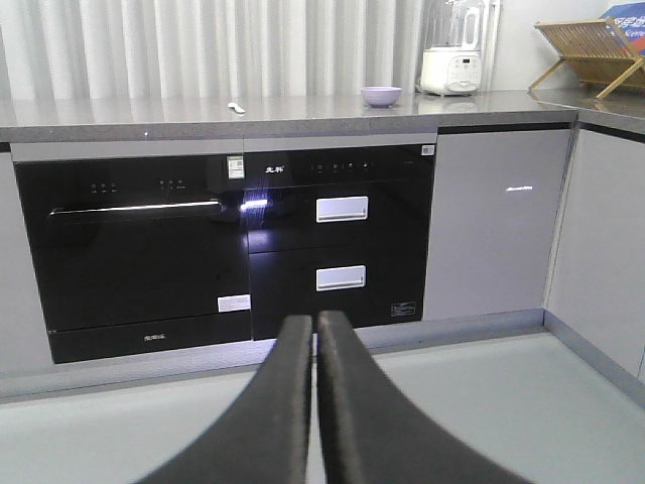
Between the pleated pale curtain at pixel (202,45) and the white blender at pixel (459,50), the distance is 95.0 centimeters.
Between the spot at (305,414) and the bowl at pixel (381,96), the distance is 156.2 centimeters.
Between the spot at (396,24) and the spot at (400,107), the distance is 55.6 centimeters.
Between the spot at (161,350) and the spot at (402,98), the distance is 120.5 centimeters.
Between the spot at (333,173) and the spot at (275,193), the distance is 17.8 centimeters.
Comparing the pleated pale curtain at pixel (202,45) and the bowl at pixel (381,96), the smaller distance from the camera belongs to the bowl.
